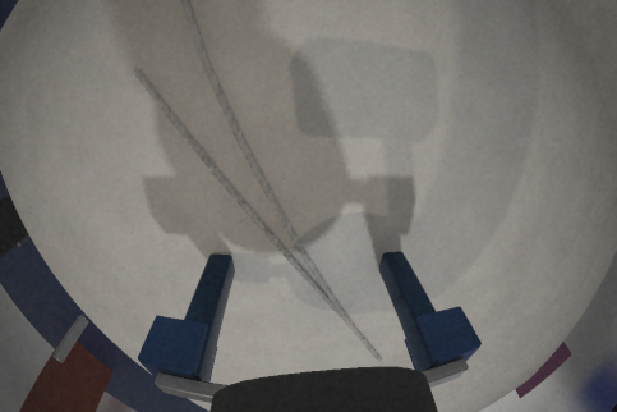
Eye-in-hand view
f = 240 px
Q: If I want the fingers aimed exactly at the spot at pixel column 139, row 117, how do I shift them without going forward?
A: 8.6 centimetres left / 8.4 centimetres up
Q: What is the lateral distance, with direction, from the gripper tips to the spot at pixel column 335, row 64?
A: 1.0 centimetres right
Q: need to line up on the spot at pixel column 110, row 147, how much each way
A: 11.0 centimetres left / 7.0 centimetres up
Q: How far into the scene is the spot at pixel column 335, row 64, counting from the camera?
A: 9.0 centimetres
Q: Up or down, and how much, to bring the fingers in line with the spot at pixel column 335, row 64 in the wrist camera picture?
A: 10.2 centimetres up
